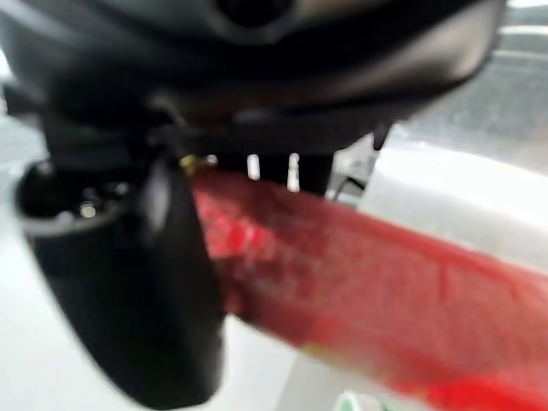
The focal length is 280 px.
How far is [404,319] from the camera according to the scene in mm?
82

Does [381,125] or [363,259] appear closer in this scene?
[381,125]

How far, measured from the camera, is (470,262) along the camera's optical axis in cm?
9.8

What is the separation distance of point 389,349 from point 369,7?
0.080 metres

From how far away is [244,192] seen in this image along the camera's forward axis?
0.102 metres

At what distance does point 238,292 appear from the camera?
0.085 meters

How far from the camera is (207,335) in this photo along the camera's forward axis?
75 millimetres

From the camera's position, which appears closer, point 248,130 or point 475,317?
point 248,130

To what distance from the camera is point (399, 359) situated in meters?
0.075

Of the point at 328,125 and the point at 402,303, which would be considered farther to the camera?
the point at 402,303

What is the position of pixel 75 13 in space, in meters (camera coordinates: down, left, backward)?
(-0.029, 0.030, -0.041)

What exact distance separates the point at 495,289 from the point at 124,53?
120 millimetres

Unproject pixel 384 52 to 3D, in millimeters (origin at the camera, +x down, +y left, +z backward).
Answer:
(-26, -19, -47)

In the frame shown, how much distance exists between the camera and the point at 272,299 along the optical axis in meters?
0.086

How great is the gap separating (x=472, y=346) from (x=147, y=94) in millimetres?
101

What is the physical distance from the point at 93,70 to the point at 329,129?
47 mm

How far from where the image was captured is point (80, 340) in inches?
2.40
